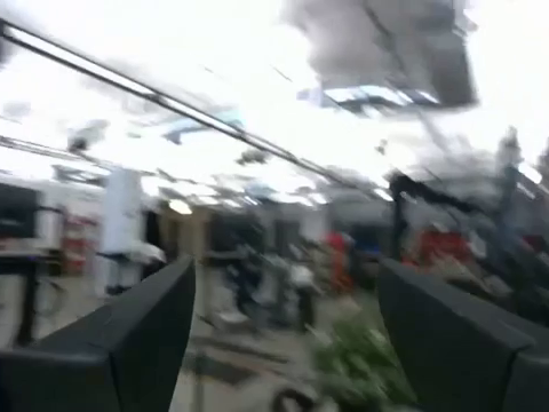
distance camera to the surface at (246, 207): 477.7 cm
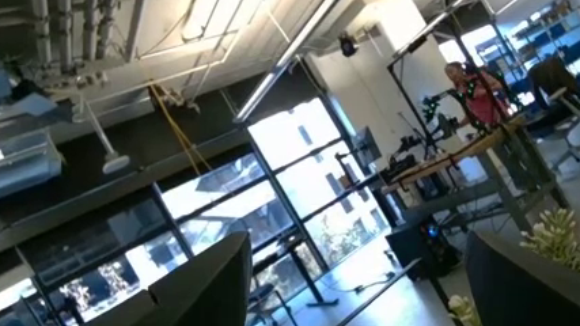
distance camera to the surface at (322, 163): 455.5 cm
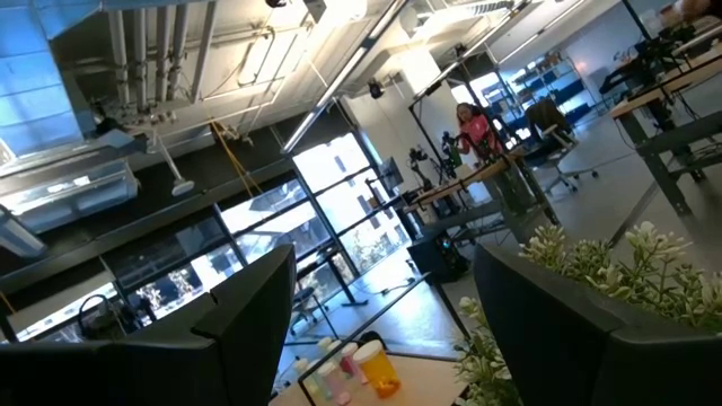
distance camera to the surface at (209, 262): 438.1 cm
